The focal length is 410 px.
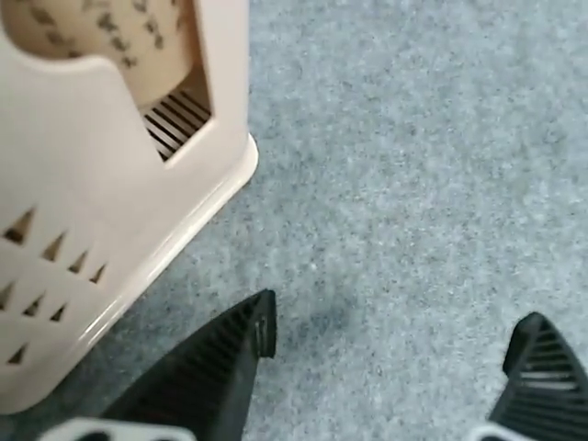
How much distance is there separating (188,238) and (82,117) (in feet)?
0.28

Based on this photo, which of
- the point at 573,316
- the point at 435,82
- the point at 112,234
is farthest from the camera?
the point at 435,82

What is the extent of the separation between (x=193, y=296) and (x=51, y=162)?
0.09 meters

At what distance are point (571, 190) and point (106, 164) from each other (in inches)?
7.73

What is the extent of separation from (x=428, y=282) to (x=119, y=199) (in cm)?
12.2

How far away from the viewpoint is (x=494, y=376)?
6.41 inches

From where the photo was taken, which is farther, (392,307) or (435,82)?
(435,82)

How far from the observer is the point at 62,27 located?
0.07 metres

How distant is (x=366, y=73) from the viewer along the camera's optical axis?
20.2 centimetres

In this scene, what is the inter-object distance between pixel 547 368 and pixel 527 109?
158 millimetres

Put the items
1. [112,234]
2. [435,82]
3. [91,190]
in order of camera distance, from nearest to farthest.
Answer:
[91,190] < [112,234] < [435,82]

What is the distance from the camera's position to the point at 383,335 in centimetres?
16.3

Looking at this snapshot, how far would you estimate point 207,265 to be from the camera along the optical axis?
0.16 meters

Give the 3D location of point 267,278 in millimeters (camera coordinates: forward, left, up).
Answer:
(165, 14, -23)

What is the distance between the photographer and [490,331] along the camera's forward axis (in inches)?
6.63

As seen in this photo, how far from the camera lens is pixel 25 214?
3.38 inches

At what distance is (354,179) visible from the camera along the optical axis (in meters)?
0.18

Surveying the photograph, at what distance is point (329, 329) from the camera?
16.2cm

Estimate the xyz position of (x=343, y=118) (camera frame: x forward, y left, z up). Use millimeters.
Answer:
(192, -18, 48)

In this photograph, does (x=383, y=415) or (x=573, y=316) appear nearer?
(x=383, y=415)

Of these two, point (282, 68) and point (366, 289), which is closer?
point (366, 289)

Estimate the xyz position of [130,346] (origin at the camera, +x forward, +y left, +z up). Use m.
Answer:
(0.152, 0.063, -0.046)

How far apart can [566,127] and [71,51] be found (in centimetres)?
21.6
